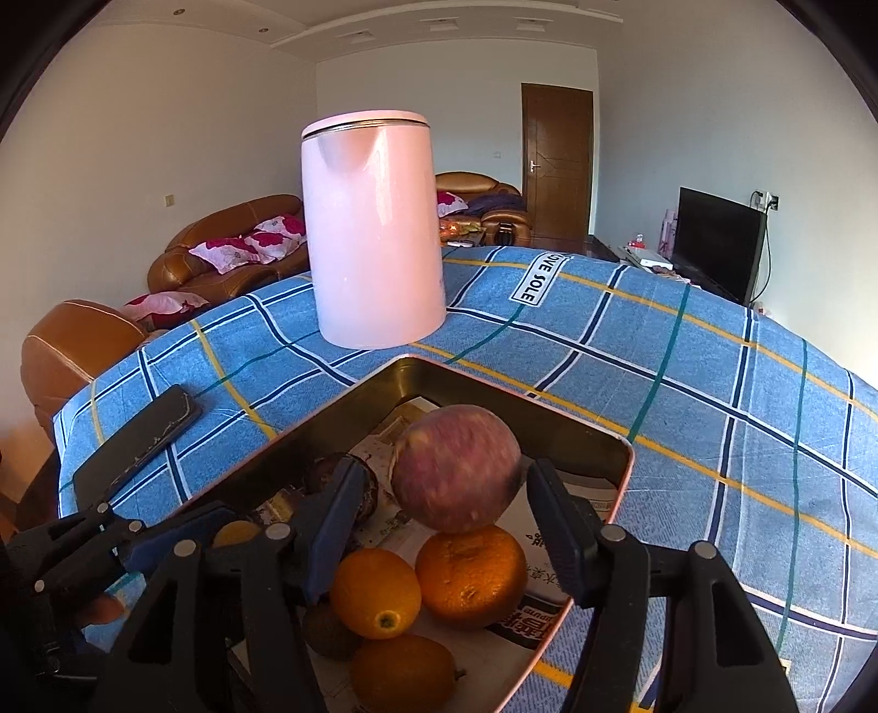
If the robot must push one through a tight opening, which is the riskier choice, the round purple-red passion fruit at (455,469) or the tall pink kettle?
the tall pink kettle

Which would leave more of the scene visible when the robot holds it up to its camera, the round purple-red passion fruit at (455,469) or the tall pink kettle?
the round purple-red passion fruit

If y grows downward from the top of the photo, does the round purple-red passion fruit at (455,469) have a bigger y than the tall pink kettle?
yes

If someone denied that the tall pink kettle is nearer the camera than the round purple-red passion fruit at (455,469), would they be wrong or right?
right

